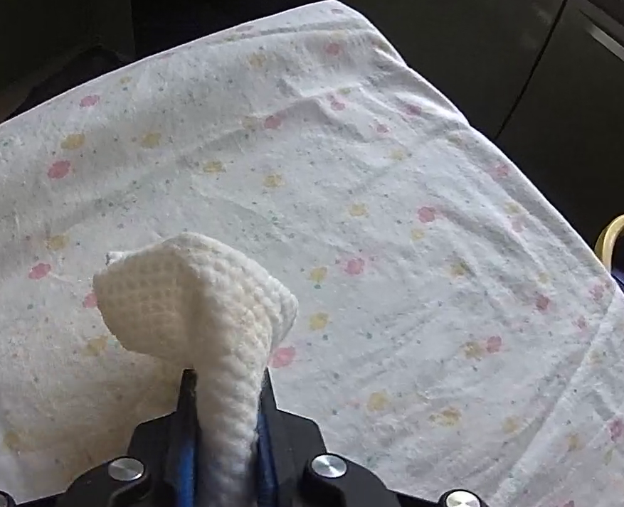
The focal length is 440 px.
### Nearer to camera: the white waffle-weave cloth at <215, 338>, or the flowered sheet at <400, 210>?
the white waffle-weave cloth

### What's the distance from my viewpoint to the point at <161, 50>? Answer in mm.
1097 mm

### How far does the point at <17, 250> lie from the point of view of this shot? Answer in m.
0.142 m

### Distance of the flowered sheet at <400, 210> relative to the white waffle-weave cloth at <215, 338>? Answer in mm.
122 mm

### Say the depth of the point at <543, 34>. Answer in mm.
534 mm

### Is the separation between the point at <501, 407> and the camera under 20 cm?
yes

